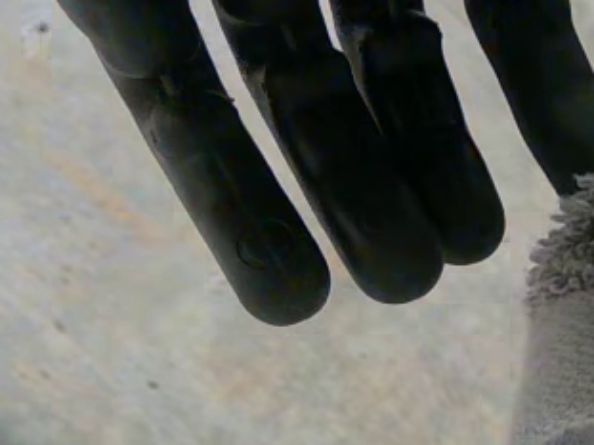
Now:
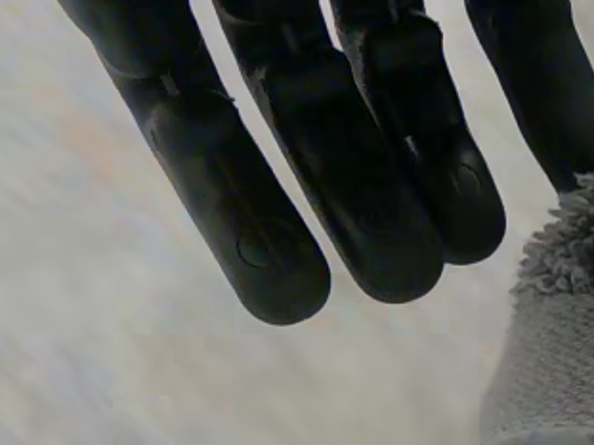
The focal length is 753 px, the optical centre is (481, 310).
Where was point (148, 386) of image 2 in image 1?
[220, 392]
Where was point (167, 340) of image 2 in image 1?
[226, 354]
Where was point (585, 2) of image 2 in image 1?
hidden
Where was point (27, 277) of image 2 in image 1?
[98, 328]
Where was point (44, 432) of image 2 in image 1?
[147, 444]
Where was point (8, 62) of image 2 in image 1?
[28, 151]
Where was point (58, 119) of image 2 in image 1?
[86, 193]
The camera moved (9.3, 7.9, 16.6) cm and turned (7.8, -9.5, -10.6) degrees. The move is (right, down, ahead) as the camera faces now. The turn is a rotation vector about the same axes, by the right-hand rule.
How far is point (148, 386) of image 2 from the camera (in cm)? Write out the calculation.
In image 1: (220, 392)
Lens distortion: small
With the camera's turn undone = (220, 392) rotated by (-7.8, 9.5, 10.6) degrees = (330, 454)
Shift in x = 330 − 148 = 182 px
Pixels from centre = 330 − 481 = -151 px
Depth = (focal length × move right − pixels from centre × move ahead) ÷ shift = (753 × 9.3 − (-151) × 16.6) ÷ 182 = (7002.9 − (-2506.6)) ÷ 182 = 9509.5 ÷ 182 = 52.2 cm
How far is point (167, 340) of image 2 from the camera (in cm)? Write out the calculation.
In image 1: (226, 354)
Lens distortion: small
With the camera's turn undone = (226, 354) rotated by (-7.8, 9.5, 10.6) degrees = (343, 419)
Shift in x = 343 − 167 = 176 px
Pixels from centre = 343 − 481 = -138 px
Depth = (focal length × move right − pixels from centre × move ahead) ÷ shift = (753 × 9.3 − (-138) × 16.6) ÷ 176 = (7002.9 − (-2290.8)) ÷ 176 = 9293.7 ÷ 176 = 52.8 cm
